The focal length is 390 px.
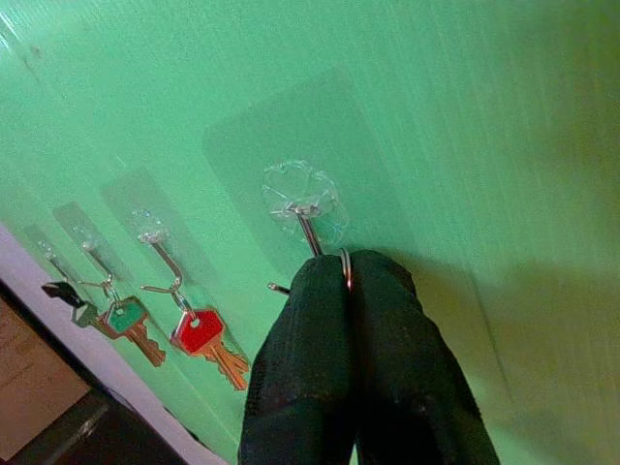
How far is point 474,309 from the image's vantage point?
0.287ft

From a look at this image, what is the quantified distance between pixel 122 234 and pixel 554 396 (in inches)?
6.66

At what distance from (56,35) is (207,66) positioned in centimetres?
5.9

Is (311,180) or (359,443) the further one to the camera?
(311,180)

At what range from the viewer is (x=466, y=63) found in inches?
2.32

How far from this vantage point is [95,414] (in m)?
0.68

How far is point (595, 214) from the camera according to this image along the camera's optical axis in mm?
62

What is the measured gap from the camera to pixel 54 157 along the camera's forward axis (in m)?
0.17

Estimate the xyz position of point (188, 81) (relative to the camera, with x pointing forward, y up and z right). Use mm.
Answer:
(93, 35, -30)

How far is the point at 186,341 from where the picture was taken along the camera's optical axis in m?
0.17

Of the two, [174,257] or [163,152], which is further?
[174,257]

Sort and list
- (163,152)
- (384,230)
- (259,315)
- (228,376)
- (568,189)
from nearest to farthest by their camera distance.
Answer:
(568,189)
(384,230)
(163,152)
(259,315)
(228,376)

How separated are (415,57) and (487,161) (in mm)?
21

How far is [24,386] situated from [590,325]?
88.5 cm

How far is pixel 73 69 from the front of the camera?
117 mm

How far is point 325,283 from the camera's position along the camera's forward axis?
0.287 feet

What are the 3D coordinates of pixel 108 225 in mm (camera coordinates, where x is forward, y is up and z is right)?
(178, 1, -94)

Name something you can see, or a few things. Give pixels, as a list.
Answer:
- key ring [346,270]
